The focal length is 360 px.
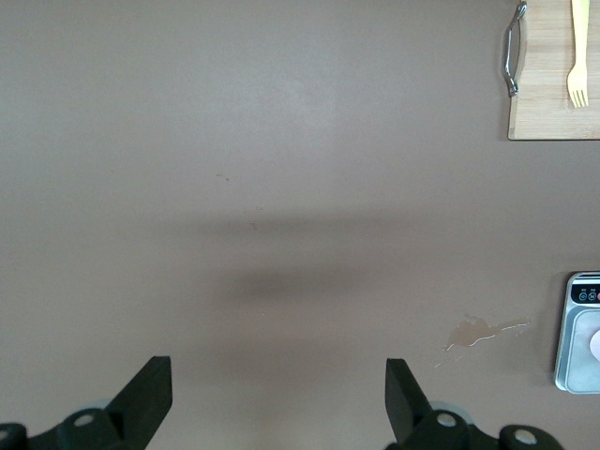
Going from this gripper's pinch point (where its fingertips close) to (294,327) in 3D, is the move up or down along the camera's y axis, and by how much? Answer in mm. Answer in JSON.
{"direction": "down", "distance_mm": 94}

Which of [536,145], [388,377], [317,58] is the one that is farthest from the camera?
[536,145]

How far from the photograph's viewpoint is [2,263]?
1.781 feet

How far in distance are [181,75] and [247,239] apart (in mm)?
246

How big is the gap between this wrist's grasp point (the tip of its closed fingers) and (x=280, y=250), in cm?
38.7

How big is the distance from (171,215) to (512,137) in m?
0.507

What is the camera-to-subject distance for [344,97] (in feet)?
1.655

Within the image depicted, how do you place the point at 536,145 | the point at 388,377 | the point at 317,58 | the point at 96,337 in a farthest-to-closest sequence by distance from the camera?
the point at 96,337 > the point at 536,145 > the point at 317,58 > the point at 388,377

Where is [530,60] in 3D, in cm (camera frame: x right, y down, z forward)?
(31.1, -23.1, 49.2)

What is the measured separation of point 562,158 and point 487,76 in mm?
168

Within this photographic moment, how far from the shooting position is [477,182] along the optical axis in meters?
0.534

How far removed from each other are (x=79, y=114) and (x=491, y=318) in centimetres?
69.0

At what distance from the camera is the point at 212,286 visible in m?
0.558

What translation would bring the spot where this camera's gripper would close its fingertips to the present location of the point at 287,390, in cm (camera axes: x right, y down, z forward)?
(-1.6, 20.5, 43.6)

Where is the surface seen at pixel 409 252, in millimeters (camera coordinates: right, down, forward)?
(162, 36, 555)

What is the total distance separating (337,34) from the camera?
1.596ft

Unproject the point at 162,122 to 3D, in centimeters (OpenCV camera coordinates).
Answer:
(-19.6, -14.9, 50.5)

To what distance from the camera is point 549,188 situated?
539 mm

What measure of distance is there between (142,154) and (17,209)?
20.4cm

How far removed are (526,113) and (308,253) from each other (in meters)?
0.368

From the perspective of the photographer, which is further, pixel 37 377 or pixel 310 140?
pixel 37 377

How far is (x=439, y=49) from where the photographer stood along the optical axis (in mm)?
493

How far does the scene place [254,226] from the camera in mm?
540

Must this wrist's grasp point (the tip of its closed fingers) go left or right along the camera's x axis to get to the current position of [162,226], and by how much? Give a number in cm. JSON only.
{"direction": "left", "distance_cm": 19.7}

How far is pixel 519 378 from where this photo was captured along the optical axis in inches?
23.88

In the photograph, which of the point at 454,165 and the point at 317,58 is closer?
the point at 317,58

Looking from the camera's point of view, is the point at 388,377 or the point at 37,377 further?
the point at 37,377
